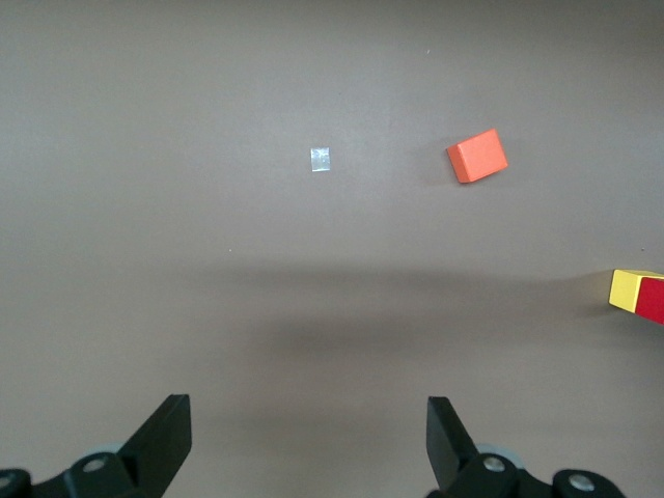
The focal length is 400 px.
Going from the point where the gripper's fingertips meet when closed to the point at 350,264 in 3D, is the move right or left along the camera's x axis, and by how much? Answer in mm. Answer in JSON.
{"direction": "right", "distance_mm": 31}

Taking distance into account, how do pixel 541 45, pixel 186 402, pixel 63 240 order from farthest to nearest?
pixel 63 240, pixel 541 45, pixel 186 402

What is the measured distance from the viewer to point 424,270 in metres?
0.547

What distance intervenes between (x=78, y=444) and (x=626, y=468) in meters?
0.809

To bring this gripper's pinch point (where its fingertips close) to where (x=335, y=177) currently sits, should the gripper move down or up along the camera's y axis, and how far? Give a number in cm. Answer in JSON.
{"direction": "up", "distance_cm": 16.2}

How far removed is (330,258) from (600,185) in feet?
1.218

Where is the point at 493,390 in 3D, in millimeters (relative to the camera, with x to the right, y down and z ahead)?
(226, 196, 571)

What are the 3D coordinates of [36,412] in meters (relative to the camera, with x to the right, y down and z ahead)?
(-0.437, 0.232, 0.583)

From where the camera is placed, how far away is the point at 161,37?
0.506m

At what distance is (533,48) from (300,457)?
642 mm

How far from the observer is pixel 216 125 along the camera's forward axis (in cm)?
52.2

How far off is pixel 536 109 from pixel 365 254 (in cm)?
29.0

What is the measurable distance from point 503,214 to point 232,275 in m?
0.375

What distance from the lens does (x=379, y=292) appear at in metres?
0.552

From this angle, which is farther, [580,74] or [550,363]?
[550,363]

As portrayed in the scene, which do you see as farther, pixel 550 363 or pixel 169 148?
pixel 550 363

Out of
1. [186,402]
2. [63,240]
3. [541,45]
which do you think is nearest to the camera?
[186,402]

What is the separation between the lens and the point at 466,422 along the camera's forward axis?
0.578 meters

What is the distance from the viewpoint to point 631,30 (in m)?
0.500

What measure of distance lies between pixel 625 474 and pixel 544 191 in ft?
1.440

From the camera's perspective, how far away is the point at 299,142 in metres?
0.524

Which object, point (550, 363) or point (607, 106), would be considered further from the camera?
point (550, 363)

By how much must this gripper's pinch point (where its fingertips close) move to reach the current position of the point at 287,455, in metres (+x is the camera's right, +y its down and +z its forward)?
(-0.059, 0.236, 0.425)

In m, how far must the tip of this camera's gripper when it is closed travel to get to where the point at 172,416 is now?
0.054

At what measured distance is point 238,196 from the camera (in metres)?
0.535

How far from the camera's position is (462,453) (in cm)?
11.4

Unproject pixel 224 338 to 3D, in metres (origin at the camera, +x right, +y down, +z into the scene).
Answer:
(-0.155, 0.120, 0.564)
